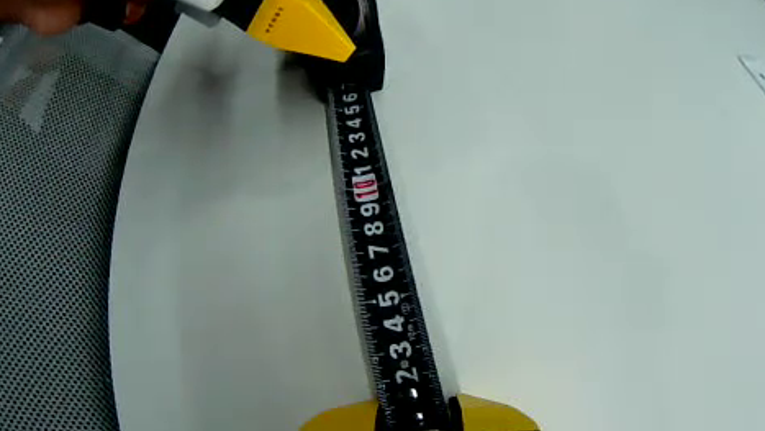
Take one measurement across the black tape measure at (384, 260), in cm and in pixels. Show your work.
Actual span: about 2.2 cm
Edge pixels: (351, 269), (406, 255)
Span in the image = sqrt((406 - 351)^2 + (269 - 255)^2) = 57 px
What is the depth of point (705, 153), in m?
0.17
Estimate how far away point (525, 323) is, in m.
0.14
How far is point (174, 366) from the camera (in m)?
0.13
